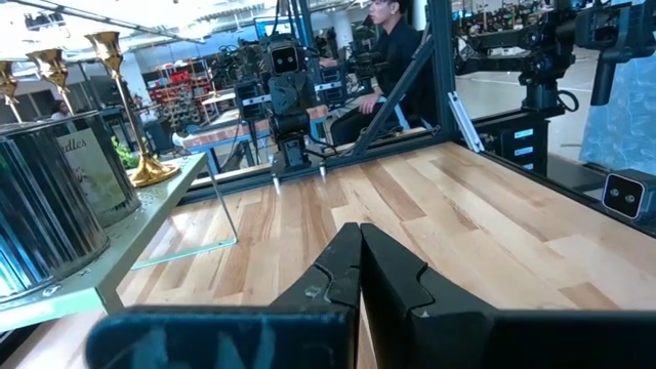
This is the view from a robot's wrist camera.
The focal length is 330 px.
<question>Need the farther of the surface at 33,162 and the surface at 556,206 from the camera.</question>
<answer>The surface at 556,206</answer>
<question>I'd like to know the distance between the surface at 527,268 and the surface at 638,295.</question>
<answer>About 77 millimeters</answer>
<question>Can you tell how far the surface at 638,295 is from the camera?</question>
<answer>About 261 millimeters</answer>
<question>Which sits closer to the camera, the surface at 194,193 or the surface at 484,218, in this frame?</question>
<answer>The surface at 484,218</answer>
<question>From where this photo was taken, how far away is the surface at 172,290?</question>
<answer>About 391 millimeters</answer>
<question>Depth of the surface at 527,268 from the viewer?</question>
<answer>About 311 millimeters</answer>
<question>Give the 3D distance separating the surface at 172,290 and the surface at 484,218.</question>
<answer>About 382 millimeters</answer>
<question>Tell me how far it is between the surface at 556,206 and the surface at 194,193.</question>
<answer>About 614 millimeters</answer>
